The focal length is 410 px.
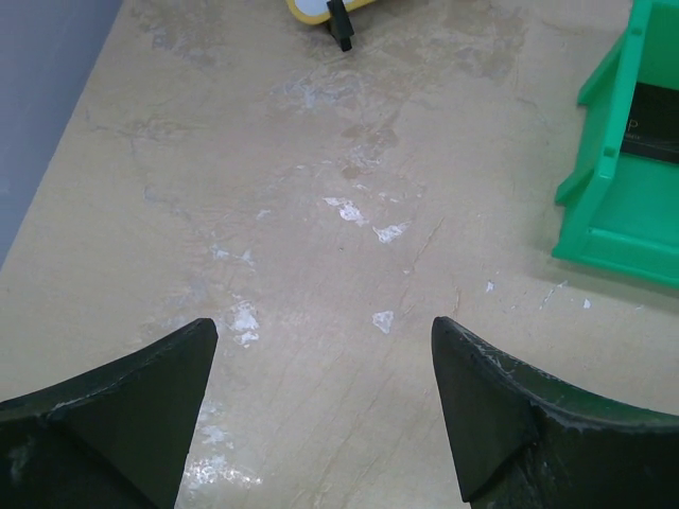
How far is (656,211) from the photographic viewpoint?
0.313 meters

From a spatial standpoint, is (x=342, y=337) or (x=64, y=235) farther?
(x=64, y=235)

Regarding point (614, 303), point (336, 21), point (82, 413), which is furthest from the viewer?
point (336, 21)

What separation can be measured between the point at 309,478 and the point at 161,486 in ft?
0.723

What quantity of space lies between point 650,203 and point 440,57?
0.209 metres

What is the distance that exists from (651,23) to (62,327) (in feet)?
1.670

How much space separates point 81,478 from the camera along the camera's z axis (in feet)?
0.233

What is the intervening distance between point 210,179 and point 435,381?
25.0cm

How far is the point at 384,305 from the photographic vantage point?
1.048 ft

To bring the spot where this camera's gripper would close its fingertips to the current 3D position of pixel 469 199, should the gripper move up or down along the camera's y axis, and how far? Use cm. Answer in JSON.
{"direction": "up", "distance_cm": 7.2}

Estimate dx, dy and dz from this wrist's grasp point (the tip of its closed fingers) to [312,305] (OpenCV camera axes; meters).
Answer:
(-0.017, 0.013, 0.177)

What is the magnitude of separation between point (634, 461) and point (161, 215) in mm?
369

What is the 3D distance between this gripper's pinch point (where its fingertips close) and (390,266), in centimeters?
18.4

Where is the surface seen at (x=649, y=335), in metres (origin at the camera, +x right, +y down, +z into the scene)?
(0.221, 0.056, 0.295)

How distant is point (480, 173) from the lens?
0.336 meters

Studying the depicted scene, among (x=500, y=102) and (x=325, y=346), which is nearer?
(x=325, y=346)

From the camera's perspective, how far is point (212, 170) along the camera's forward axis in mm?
362

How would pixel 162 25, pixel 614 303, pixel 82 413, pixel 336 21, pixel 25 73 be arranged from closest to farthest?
1. pixel 82 413
2. pixel 614 303
3. pixel 336 21
4. pixel 25 73
5. pixel 162 25

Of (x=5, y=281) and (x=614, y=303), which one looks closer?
(x=614, y=303)

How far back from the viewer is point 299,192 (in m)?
0.349

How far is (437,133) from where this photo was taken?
0.348 meters

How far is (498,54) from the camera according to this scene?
0.360 meters

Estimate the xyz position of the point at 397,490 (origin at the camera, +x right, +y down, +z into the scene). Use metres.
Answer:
(0.037, 0.164, 0.289)

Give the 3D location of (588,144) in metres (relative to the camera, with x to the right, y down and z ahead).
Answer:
(0.182, -0.085, 0.306)

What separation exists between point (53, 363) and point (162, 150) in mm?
203

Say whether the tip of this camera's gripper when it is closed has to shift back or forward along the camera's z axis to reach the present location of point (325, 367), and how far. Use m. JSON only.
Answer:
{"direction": "forward", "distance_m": 0.166}

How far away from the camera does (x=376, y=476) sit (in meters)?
0.293
